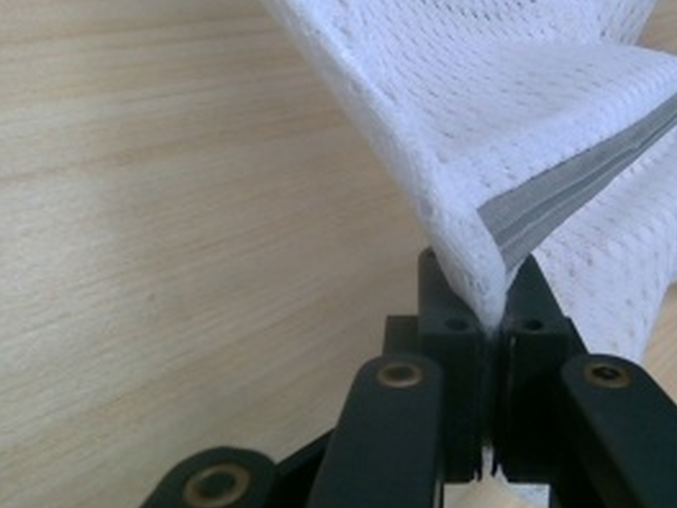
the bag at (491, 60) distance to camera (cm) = 20.3
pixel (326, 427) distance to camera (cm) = 13.7
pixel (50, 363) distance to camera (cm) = 11.0
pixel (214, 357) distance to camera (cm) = 12.7
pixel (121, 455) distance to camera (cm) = 11.2
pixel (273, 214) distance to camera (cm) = 14.5
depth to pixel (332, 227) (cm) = 15.4
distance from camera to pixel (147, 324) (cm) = 12.1
